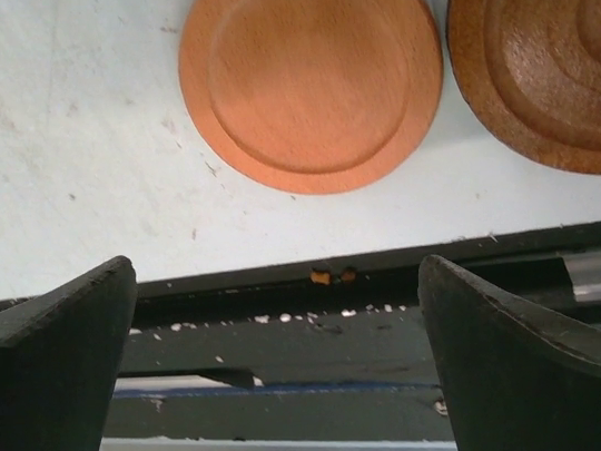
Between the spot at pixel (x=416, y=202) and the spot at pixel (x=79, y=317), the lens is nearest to the spot at pixel (x=79, y=317).
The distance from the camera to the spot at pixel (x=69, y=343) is 102 mm.
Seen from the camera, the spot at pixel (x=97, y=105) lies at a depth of 187 mm.
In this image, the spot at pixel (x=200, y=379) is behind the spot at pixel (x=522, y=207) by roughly 112 mm.
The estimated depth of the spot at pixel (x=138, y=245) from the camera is 236 mm.
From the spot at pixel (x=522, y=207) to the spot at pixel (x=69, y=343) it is 163 mm.
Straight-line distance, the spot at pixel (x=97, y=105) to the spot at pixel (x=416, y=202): 134 mm.
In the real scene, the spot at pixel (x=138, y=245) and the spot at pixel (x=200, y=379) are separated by 109 mm, point to point.
